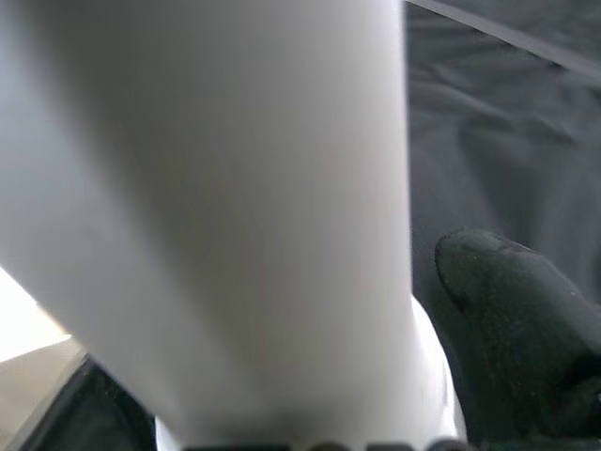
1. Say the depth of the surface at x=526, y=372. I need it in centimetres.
about 6.7 cm
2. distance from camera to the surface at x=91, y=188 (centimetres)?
about 6.5 cm
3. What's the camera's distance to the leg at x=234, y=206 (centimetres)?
about 6.2 cm
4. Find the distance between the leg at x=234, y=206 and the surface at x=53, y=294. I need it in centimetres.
about 4.4 cm
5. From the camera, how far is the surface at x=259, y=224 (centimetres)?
about 6.1 cm
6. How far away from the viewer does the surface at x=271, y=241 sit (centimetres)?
about 6.1 cm
